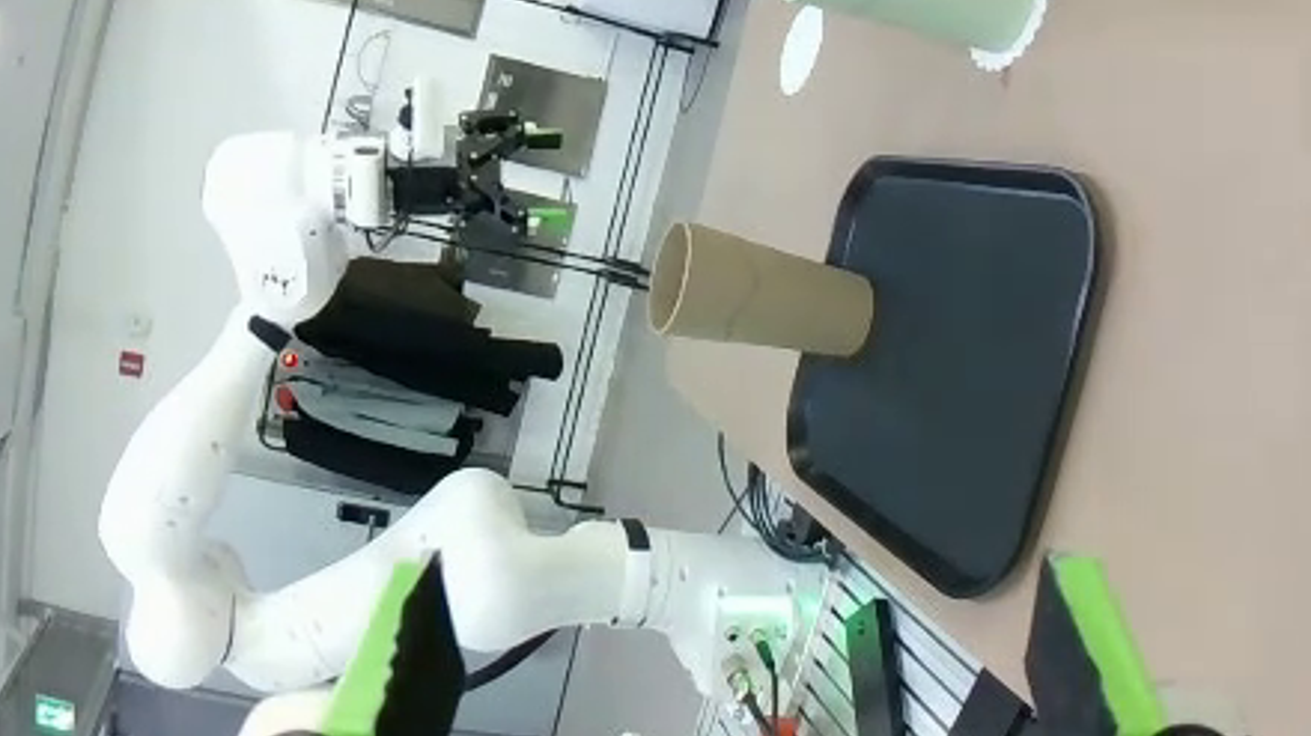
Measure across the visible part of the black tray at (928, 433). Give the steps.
True size ≈ 26.5 cm
Opposite edges: (892, 549), (992, 165)
Apparent size = sqrt((992 - 892)^2 + (549 - 165)^2) = 397 px
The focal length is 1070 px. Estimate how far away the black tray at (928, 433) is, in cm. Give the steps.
Distance = focal length * true size / apparent size = 1070 * 26.5 / 397 = 71.4 cm
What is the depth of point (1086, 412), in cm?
55.6
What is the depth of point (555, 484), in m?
4.790
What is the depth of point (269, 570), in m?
4.135
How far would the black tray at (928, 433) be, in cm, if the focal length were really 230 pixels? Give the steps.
Distance = focal length * true size / apparent size = 230 * 26.5 / 397 = 15.4 cm
